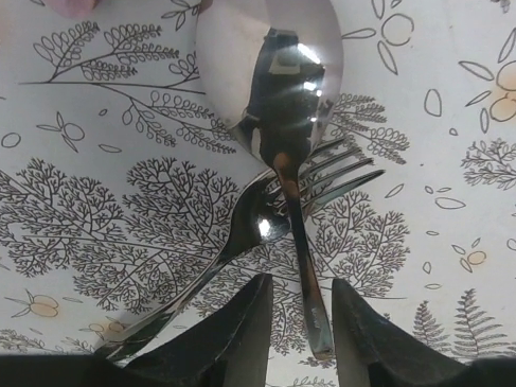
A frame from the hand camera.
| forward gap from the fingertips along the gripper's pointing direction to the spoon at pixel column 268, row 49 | 0.8 in. |
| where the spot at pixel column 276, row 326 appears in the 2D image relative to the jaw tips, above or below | Below. |
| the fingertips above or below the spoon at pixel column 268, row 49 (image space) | Below. |
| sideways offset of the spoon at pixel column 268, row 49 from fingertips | Left: 0.3 in. |
